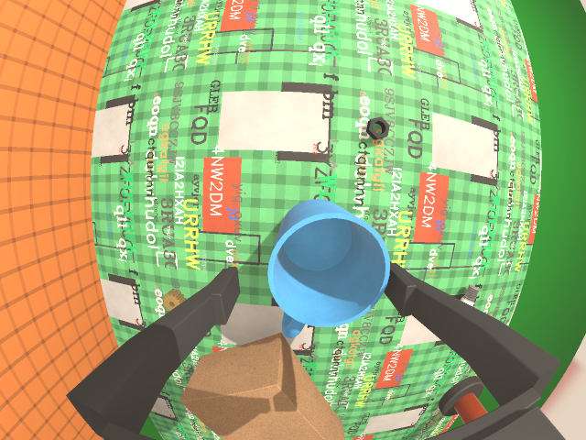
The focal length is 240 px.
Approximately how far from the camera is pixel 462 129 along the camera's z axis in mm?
208

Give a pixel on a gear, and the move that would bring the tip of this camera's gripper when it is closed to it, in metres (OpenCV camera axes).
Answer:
(173, 299), offset (-0.141, 0.046, 0.070)

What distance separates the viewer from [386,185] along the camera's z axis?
0.22 m

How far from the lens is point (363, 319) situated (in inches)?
9.60

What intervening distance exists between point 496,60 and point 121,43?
49.4cm

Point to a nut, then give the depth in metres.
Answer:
(381,124), 0.206 metres

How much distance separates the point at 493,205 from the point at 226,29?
0.37 metres

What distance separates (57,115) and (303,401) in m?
0.64

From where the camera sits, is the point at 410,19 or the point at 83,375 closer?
the point at 410,19

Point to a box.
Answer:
[260,395]

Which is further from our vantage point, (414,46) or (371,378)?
(371,378)

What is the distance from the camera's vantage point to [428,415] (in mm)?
283

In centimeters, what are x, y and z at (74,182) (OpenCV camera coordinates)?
(-48.9, -8.3, 37.6)

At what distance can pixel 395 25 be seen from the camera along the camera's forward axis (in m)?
0.19

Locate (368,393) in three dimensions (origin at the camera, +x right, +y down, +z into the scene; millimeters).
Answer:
(107, 245, 266)

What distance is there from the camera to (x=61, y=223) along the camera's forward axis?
13.55 inches

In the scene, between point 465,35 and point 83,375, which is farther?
point 83,375

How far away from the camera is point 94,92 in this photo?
379mm

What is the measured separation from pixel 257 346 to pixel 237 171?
0.604 ft

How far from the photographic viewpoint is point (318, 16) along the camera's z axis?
0.625ft

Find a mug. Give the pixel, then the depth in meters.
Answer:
(326, 267), 0.229 meters
